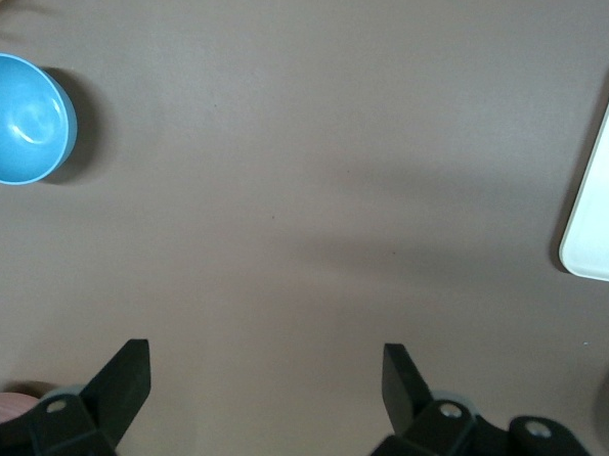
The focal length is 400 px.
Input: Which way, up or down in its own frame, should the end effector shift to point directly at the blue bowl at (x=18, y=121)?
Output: up
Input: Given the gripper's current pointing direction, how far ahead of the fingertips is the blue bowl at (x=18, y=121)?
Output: 30.0 centimetres
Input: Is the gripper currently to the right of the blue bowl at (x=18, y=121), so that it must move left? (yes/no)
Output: yes
